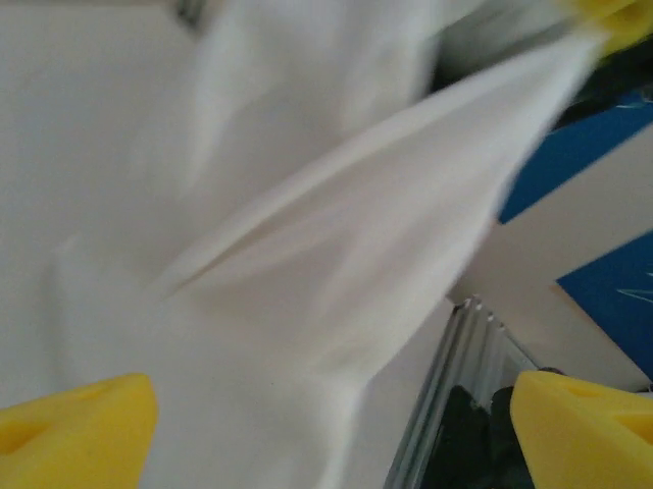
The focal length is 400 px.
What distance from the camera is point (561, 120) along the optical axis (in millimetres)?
174

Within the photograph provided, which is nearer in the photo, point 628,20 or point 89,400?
point 89,400

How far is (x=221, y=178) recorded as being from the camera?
1.718ft

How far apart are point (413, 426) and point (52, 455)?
18.82 inches

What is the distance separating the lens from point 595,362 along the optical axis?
67.6 cm

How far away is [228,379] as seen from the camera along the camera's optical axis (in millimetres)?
380

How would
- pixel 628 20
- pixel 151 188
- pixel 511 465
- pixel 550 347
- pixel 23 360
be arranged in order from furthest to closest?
pixel 550 347
pixel 151 188
pixel 511 465
pixel 23 360
pixel 628 20

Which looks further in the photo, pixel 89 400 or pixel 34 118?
pixel 34 118

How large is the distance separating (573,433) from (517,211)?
61.1cm

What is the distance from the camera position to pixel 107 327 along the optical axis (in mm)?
345

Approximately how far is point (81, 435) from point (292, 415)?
1.170 ft

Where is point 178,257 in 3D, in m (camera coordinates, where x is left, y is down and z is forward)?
(0.157, 0.014, 0.423)

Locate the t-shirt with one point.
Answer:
[306,285]

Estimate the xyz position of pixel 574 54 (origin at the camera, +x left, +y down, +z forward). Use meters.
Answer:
(-0.078, -0.060, 0.126)

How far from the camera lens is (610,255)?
23.20 inches

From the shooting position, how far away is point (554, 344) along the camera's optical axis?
0.696m

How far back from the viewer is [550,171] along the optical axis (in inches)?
22.70

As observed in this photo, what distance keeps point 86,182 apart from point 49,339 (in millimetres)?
170
